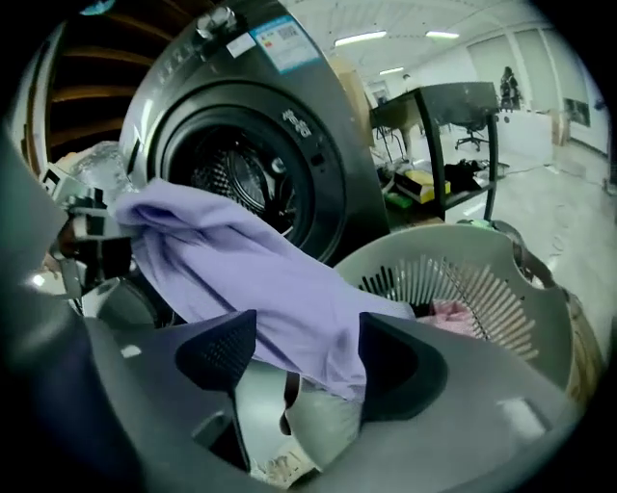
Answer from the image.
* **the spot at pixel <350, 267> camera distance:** 24.3 cm.
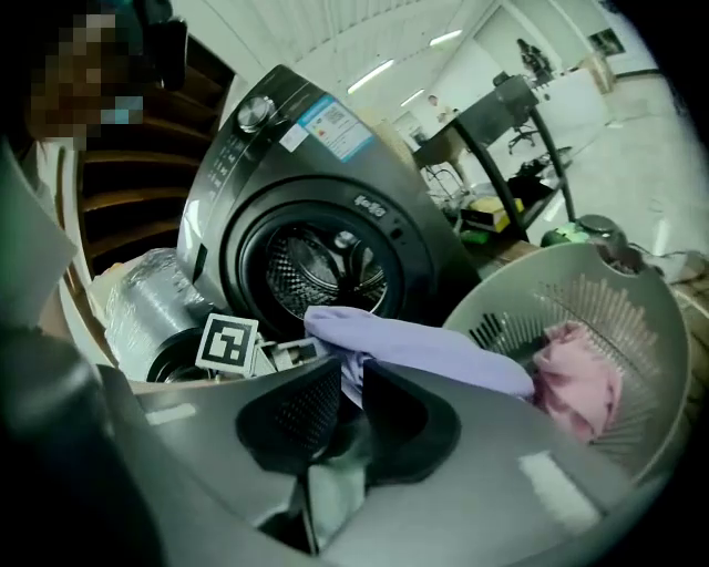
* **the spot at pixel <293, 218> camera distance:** 28.2 cm.
